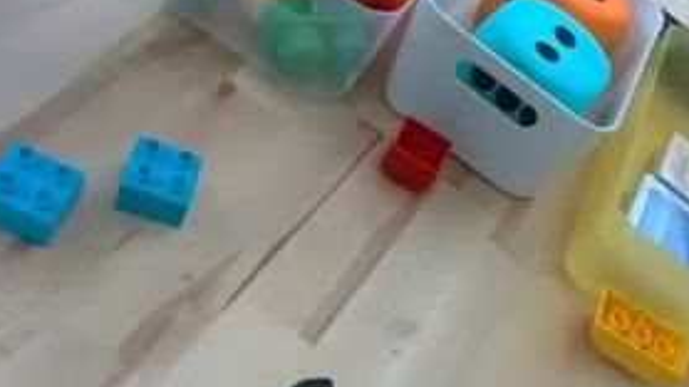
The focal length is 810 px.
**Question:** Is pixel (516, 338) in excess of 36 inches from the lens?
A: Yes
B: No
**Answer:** B

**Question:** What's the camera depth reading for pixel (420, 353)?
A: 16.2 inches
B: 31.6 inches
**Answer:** A

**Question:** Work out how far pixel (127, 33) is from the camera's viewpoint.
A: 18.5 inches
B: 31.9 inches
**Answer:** A

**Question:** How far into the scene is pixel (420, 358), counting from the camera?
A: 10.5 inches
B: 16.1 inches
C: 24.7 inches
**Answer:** B

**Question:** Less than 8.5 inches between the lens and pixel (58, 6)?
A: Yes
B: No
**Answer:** B

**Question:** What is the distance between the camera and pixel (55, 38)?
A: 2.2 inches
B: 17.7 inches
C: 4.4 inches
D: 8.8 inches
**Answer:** B

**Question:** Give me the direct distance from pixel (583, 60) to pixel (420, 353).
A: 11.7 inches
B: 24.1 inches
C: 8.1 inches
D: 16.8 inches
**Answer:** C

